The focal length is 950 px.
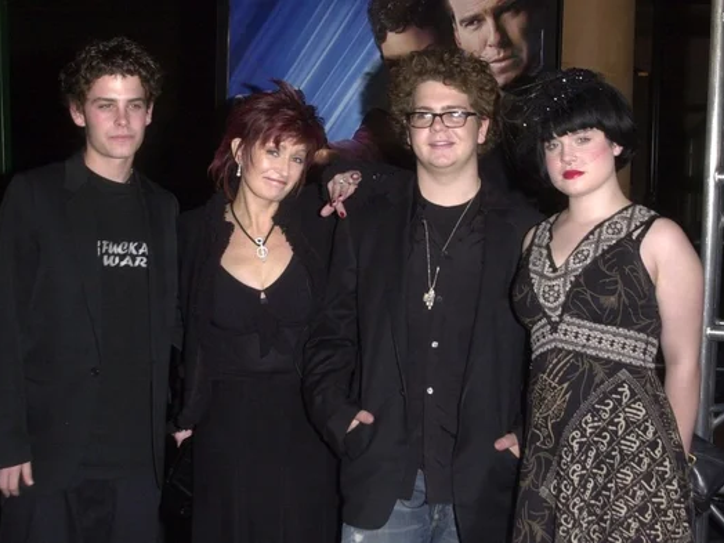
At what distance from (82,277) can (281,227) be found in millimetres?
602

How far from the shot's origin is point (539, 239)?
240cm

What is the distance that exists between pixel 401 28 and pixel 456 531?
10.1 ft

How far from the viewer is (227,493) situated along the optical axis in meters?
2.81

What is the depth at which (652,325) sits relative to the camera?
2182 mm

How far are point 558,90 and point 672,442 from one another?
87 centimetres

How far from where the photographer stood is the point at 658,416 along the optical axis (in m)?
2.16

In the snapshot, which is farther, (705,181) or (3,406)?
(705,181)

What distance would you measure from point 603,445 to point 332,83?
3.27 m

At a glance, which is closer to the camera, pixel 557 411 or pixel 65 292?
pixel 557 411

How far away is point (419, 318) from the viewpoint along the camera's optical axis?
2446mm

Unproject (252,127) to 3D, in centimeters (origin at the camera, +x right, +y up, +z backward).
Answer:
(-32, 42, -282)

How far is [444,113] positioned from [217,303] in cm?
87

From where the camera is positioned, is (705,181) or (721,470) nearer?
(721,470)

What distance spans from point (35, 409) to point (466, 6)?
298 cm

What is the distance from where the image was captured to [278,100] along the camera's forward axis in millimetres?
2851

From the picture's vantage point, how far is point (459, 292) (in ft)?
8.03

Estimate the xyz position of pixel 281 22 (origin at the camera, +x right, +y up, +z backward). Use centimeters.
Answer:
(-43, 132, -506)

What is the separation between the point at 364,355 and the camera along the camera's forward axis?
2479mm

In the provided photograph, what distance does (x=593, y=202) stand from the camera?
229 centimetres

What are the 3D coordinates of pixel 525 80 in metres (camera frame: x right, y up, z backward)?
(0.77, 0.90, -4.50)
